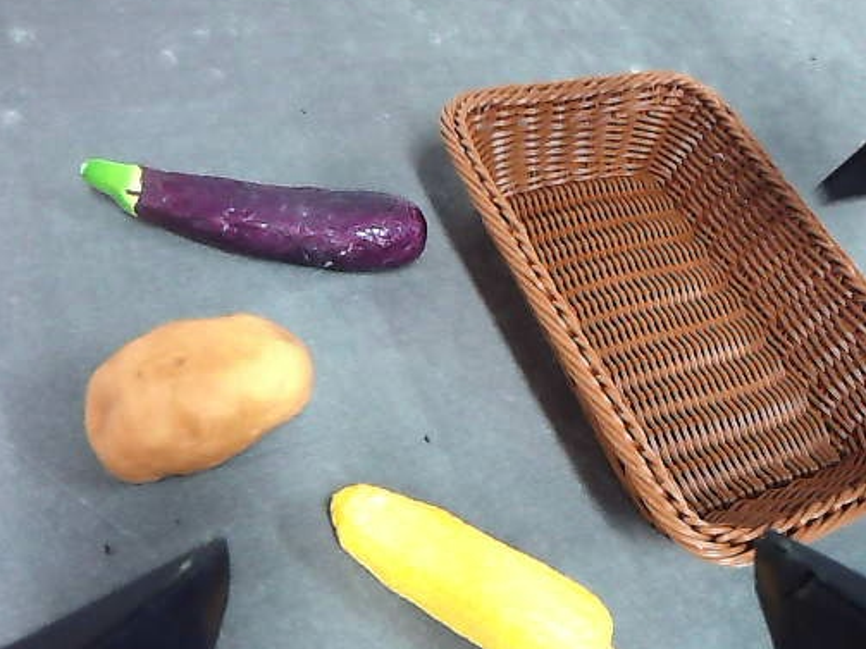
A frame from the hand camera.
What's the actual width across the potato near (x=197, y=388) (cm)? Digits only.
6.0
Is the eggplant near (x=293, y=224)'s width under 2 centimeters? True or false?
false
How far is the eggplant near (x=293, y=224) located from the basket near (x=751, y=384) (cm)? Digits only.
26.7
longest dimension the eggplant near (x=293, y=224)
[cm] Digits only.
15.7
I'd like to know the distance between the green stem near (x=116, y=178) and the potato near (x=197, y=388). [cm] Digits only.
15.3
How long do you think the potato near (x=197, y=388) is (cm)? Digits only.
9.2
